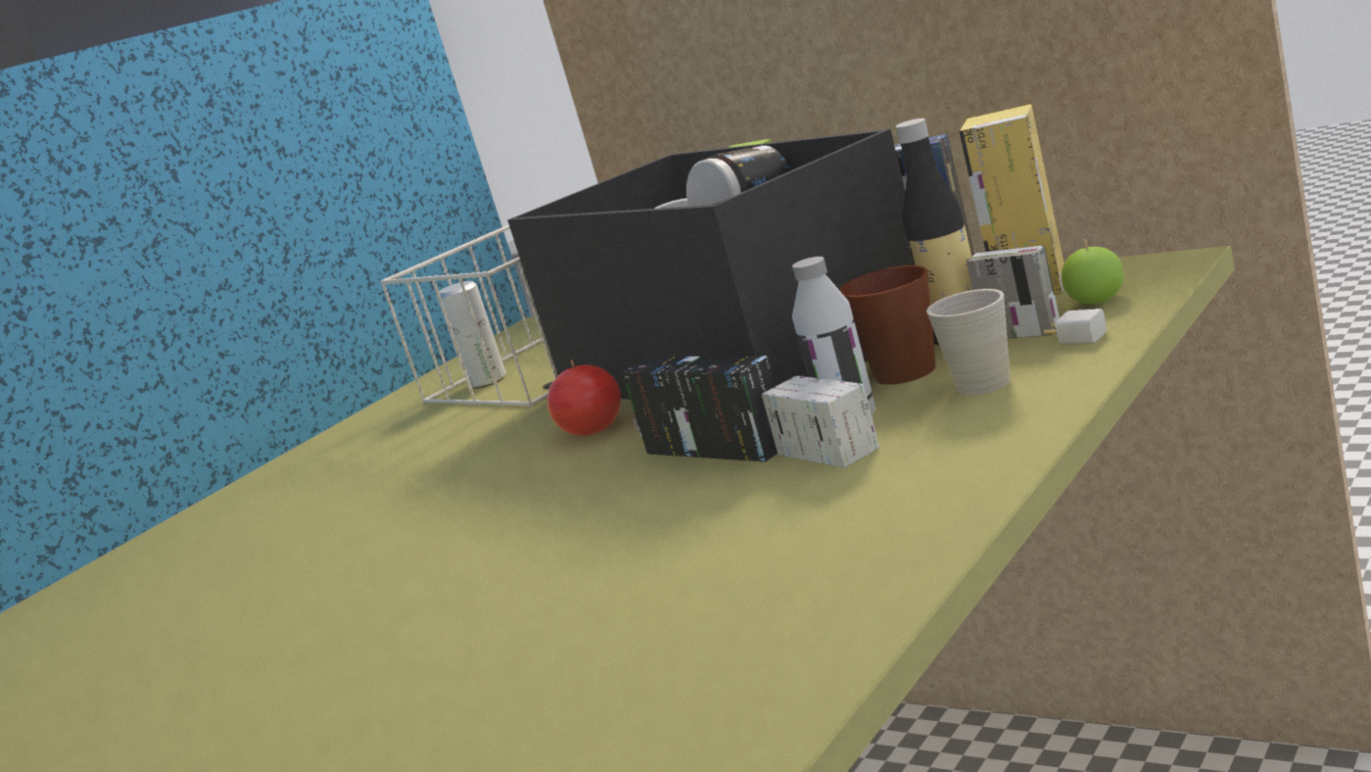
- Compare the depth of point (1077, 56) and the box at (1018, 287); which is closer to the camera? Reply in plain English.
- It's the box at (1018, 287).
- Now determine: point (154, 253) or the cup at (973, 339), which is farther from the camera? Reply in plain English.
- Point (154, 253) is deeper.
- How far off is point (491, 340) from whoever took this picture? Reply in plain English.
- Point (491, 340) sits about 181 cm away.
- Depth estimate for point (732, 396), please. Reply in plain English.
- It's about 127 cm away.
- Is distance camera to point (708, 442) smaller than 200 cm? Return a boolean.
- true
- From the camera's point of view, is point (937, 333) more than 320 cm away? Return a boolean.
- false
